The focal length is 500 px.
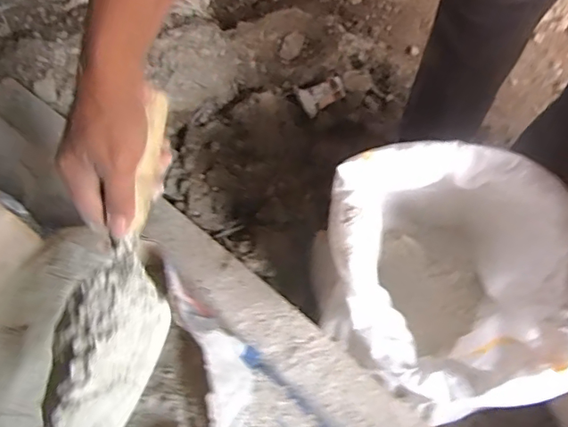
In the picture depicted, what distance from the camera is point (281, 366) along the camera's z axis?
66.5 centimetres

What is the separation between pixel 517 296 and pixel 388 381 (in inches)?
8.06

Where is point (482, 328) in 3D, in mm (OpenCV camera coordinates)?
(247, 143, 620)

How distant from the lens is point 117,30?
0.36 metres

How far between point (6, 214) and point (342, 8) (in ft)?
2.93

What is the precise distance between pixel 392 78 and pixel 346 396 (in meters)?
0.64

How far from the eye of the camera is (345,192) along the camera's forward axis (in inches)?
20.99

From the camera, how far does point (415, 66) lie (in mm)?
1026

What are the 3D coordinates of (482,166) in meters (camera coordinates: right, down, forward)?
(0.214, -0.050, 0.542)

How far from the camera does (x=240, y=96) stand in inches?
37.56

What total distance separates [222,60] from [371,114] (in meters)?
0.31

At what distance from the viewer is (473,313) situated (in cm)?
67.3

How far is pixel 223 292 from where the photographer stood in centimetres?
71.7

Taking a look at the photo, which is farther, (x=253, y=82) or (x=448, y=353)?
(x=253, y=82)

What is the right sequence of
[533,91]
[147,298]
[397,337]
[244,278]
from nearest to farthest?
[147,298] → [397,337] → [244,278] → [533,91]

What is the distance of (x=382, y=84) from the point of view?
1.01 meters

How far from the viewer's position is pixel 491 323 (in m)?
0.60

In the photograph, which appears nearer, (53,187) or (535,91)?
(53,187)

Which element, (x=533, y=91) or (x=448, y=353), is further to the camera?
(x=533, y=91)

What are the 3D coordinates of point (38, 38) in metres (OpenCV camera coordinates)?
(-0.478, -0.339, 0.981)

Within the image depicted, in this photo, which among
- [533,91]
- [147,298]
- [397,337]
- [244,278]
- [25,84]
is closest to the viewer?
[147,298]

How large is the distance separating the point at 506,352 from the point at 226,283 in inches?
14.98

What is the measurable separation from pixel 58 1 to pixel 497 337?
106.2cm
